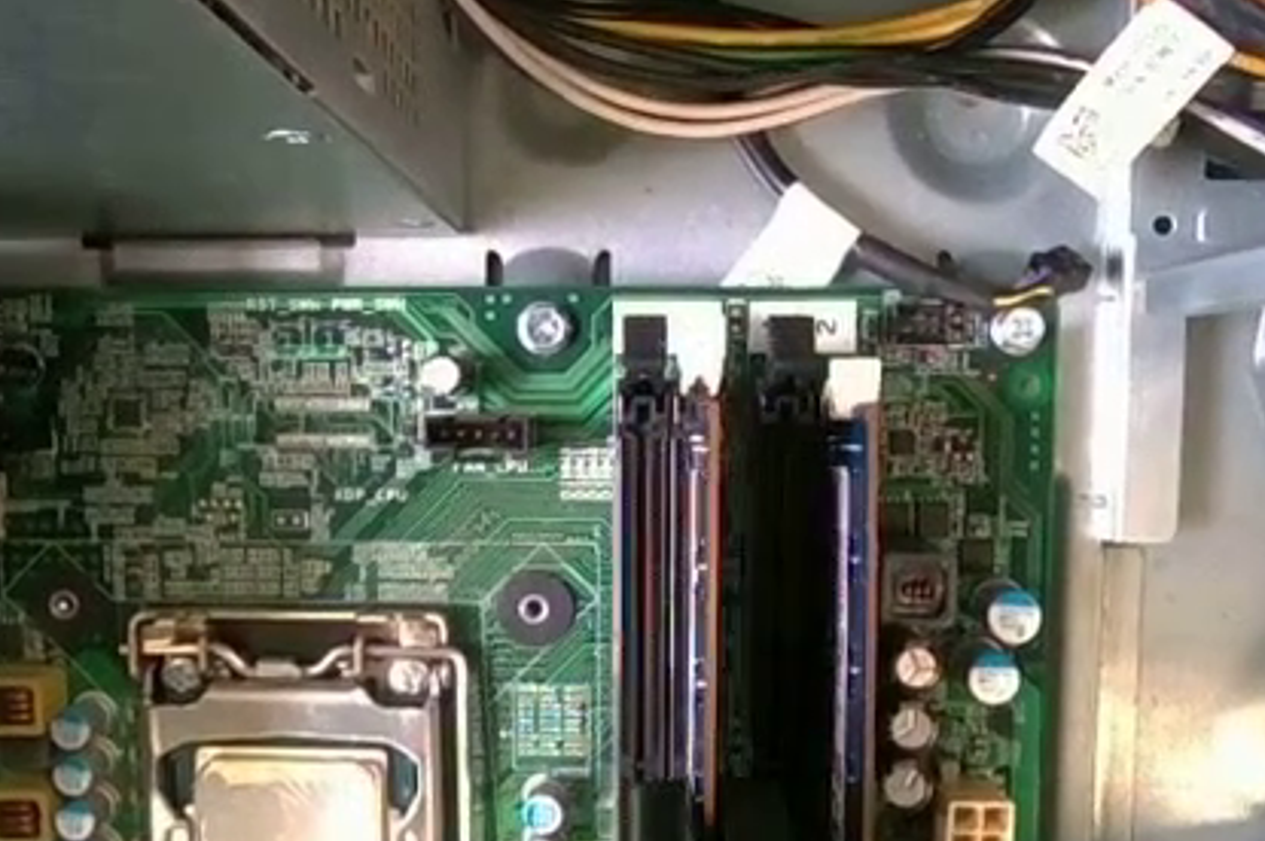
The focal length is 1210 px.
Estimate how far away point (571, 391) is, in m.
0.187
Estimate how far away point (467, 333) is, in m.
0.186
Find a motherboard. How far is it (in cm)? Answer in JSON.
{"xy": [108, 644], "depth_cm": 19.1}
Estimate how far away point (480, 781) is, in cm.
19.2
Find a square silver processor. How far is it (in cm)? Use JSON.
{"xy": [291, 818], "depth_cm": 18.9}
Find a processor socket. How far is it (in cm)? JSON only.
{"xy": [312, 729], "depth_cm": 18.8}
